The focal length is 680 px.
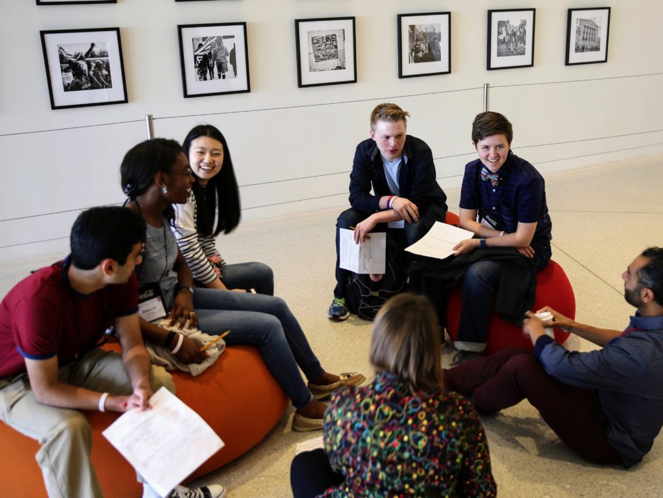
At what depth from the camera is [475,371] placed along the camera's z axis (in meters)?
3.30

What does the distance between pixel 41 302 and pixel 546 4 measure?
23.6 ft

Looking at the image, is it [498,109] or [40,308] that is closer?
[40,308]

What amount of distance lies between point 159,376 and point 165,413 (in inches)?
10.3

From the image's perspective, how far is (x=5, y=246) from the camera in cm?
617

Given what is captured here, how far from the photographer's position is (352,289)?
475 cm

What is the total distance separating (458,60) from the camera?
765 centimetres

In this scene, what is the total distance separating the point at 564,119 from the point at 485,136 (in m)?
5.04

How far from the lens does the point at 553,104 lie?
27.2ft

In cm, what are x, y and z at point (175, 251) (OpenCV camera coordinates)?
(-78, 1, 343)

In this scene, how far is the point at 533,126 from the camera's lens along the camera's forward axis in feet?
27.1

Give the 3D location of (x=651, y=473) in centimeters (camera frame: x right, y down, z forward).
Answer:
(143, 100, 302)

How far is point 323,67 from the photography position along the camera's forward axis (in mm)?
6968

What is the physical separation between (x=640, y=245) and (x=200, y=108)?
13.8ft

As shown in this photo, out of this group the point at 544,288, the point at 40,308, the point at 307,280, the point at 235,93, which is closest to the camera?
the point at 40,308

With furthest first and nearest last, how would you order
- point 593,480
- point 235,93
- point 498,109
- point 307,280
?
point 498,109
point 235,93
point 307,280
point 593,480

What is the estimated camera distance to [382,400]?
202 cm

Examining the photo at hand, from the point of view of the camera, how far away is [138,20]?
615 cm

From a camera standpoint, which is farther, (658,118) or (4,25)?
(658,118)

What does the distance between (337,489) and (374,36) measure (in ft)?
19.0

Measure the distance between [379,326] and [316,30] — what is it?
5.37 m

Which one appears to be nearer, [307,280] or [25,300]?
[25,300]

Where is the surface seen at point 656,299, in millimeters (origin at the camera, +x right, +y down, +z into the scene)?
(1338, 209, 2775)
